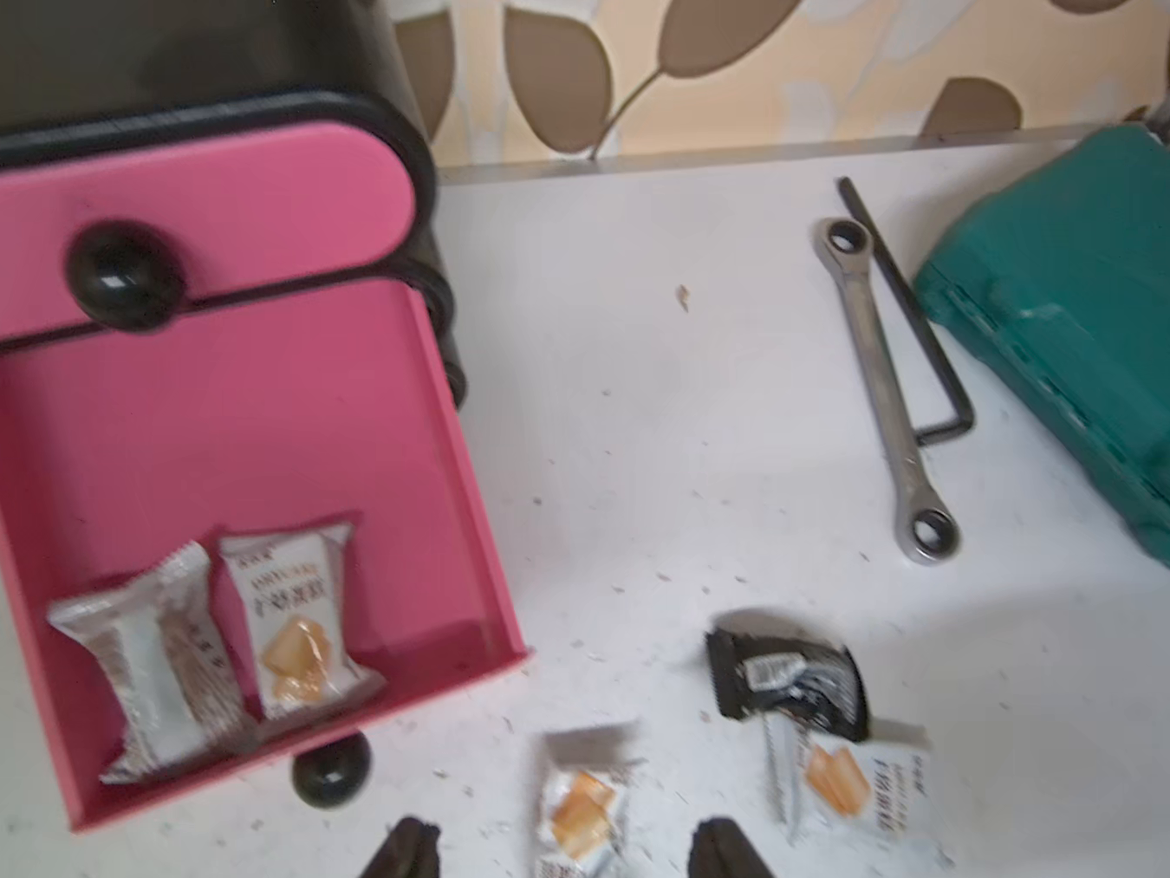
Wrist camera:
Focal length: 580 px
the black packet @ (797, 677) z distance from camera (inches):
10.7
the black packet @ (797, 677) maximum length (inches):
2.8
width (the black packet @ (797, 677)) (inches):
1.3
